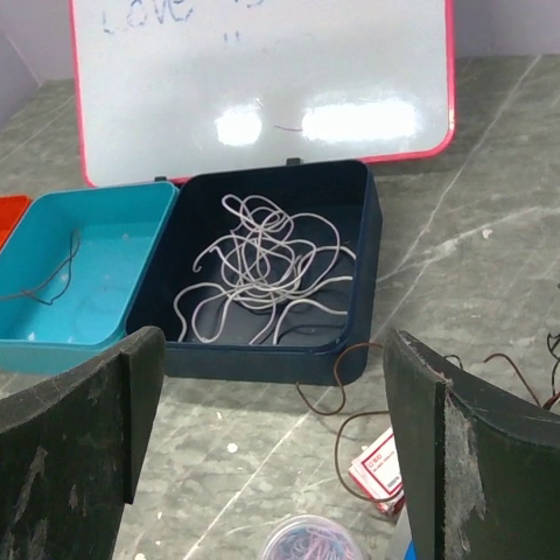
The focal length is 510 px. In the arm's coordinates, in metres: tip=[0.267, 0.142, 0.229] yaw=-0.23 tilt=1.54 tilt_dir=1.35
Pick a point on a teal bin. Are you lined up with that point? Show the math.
Teal bin: at (71, 302)
Spot straight below the gripper: (382, 520)
Offset right in the picture ~ -0.294 m
Offset up in the picture ~ 0.222 m
Picture right, in the arm's axes = (cos(yaw), sin(yaw)) = (cos(-0.23), sin(-0.23)) = (0.974, -0.228)
Picture up, in the arm's axes = (-sin(yaw), cos(yaw)) = (0.228, 0.974)
Move = offset right * picture right + offset up * picture up = -0.294 * (0.974, -0.228) + 0.222 * (0.228, 0.974) = (-0.236, 0.283) m
Goal = tip + move = (0.267, 0.142) + (-0.236, 0.283) = (0.031, 0.425) m
Length of the move = sqrt((-0.236)**2 + 0.283**2) = 0.368 m
Lined up (within 0.02 m)? 0.368 >= 0.02, so no
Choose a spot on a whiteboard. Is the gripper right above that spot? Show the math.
Whiteboard: at (230, 84)
Spot straight below the gripper: (382, 520)
Offset right in the picture ~ -0.098 m
Offset up in the picture ~ 0.390 m
Picture right, in the arm's axes = (cos(yaw), sin(yaw)) = (cos(-0.23), sin(-0.23)) = (0.974, -0.228)
Picture up, in the arm's axes = (-sin(yaw), cos(yaw)) = (0.228, 0.974)
Move = offset right * picture right + offset up * picture up = -0.098 * (0.974, -0.228) + 0.390 * (0.228, 0.974) = (-0.007, 0.402) m
Goal = tip + move = (0.267, 0.142) + (-0.007, 0.402) = (0.260, 0.544) m
Length of the move = sqrt((-0.007)**2 + 0.402**2) = 0.402 m
Lined up (within 0.02 m)? 0.402 >= 0.02, so no
